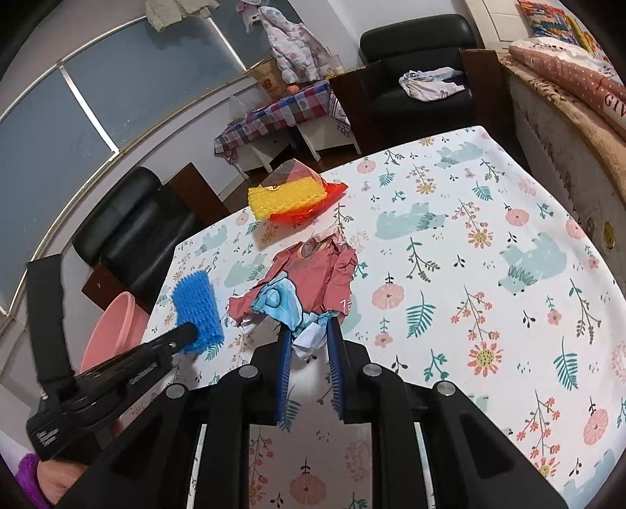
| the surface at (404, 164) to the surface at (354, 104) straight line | 45 inches |
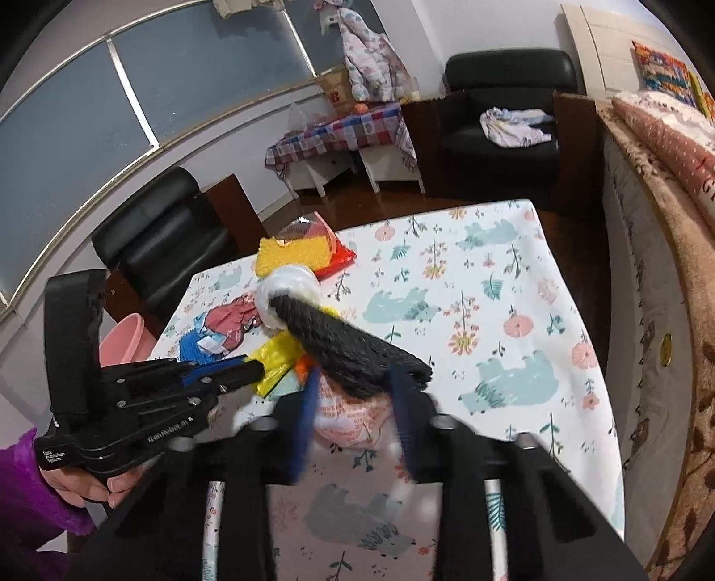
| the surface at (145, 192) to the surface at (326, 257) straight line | 69 inches |
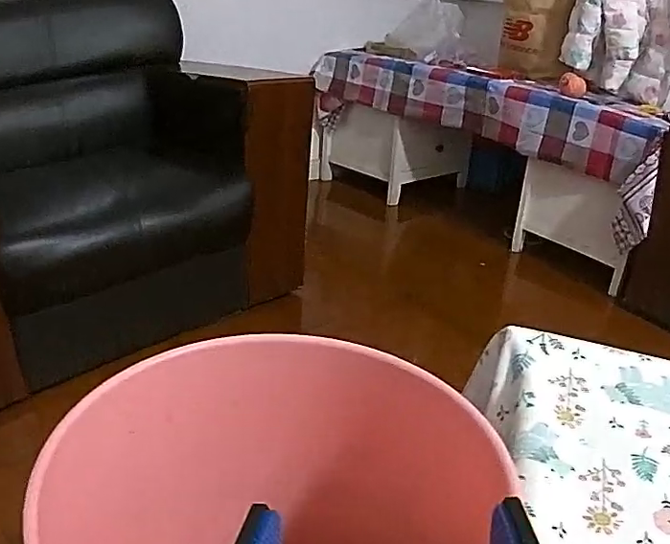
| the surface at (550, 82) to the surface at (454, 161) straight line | 24 inches |
